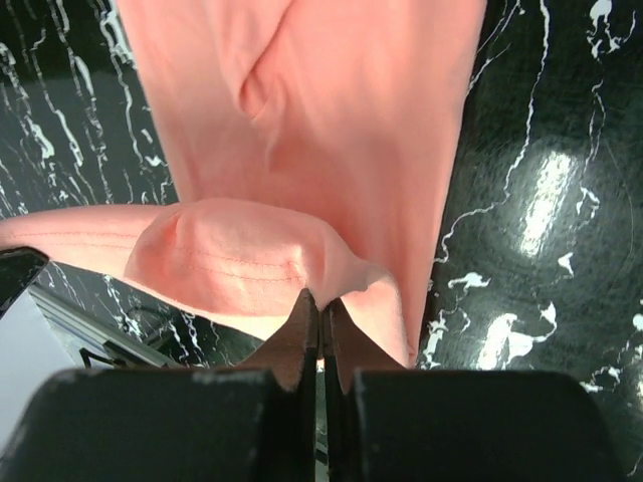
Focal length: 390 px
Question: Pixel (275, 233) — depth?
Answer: about 15.0 centimeters

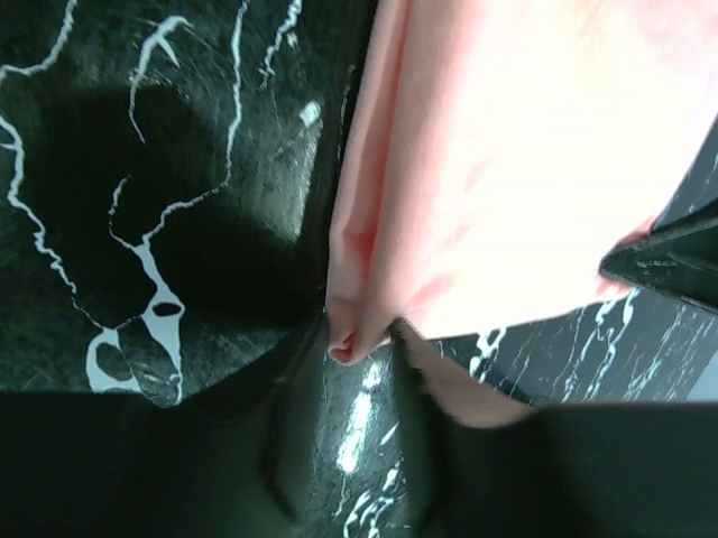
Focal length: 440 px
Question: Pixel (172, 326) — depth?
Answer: about 12.2 centimeters

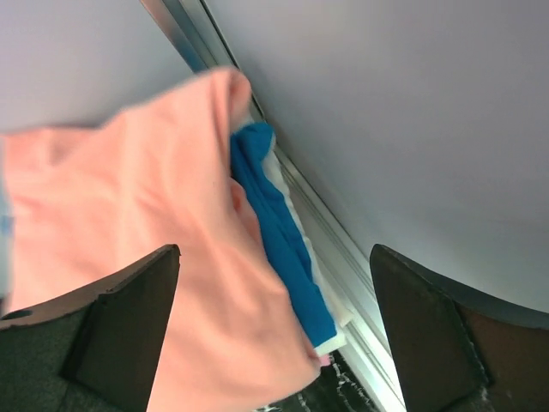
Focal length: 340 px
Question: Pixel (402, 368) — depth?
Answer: about 11.5 centimeters

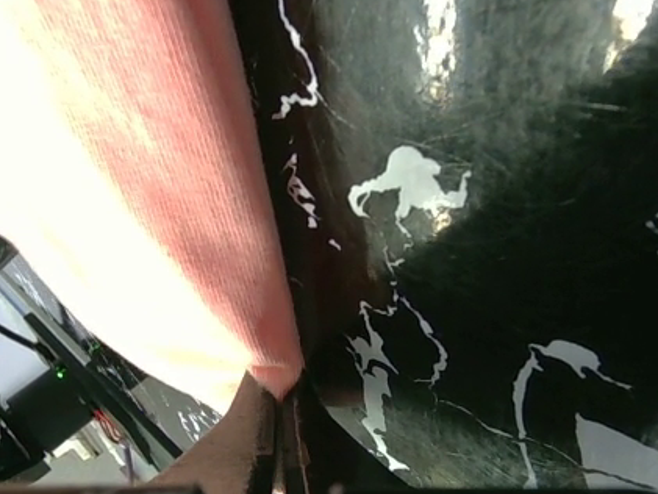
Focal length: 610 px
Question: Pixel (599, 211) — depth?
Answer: about 6.4 centimeters

